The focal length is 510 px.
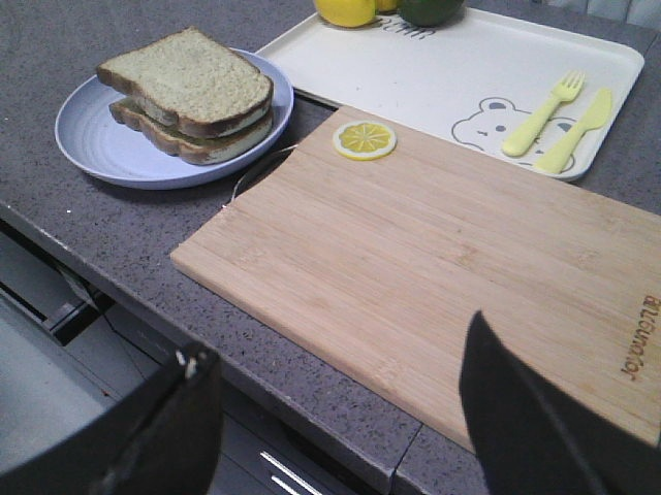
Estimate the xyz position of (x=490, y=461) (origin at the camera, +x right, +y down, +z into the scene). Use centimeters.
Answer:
(3.1, 4.3, 9.9)

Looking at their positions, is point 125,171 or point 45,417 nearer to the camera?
point 125,171

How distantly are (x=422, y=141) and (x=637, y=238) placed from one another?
188 millimetres

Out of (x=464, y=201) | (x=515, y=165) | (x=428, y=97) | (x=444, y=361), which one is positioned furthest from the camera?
(x=428, y=97)

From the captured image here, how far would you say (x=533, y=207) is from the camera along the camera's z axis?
0.403m

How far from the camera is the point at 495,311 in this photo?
339 millimetres

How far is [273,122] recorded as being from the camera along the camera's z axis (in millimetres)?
500

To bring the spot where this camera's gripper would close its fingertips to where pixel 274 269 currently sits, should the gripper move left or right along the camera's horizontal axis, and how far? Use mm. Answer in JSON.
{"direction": "left", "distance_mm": 42}

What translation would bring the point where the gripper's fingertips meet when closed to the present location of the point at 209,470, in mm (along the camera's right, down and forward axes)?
(-28, 17, -10)

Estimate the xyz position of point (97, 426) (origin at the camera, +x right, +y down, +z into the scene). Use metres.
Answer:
(-0.035, 0.029, 0.079)

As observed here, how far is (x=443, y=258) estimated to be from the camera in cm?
37.1

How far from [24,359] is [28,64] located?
0.886 m

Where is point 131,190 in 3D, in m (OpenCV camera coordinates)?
(-0.175, -0.041, 0.458)

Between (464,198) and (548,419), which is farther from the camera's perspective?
(464,198)

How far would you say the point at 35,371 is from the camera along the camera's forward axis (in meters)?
1.218

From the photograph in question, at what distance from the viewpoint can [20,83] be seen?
1.932 ft

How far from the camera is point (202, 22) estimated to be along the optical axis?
2.235ft

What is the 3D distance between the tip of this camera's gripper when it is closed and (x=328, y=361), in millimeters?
218

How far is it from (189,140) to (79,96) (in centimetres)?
14.4

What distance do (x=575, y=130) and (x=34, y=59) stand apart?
0.619 metres

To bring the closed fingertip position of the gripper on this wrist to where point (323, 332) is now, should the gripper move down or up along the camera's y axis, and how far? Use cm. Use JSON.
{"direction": "down", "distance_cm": 3.2}

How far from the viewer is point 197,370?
99 mm

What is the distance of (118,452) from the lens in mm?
72

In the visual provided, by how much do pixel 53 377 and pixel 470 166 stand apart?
1155 millimetres

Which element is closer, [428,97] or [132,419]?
[132,419]

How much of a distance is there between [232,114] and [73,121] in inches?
6.72

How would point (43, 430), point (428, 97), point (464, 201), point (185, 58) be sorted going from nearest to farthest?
1. point (464, 201)
2. point (185, 58)
3. point (428, 97)
4. point (43, 430)
